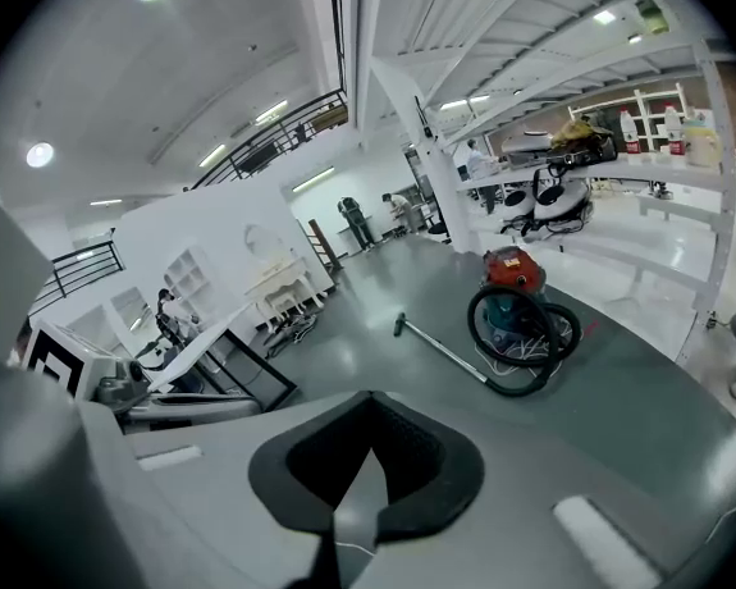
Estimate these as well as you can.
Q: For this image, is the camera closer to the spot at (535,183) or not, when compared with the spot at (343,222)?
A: yes
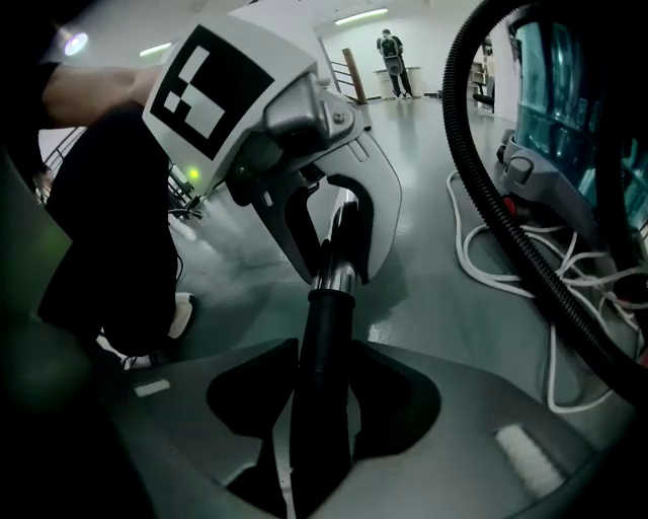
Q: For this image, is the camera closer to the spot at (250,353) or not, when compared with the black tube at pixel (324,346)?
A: yes
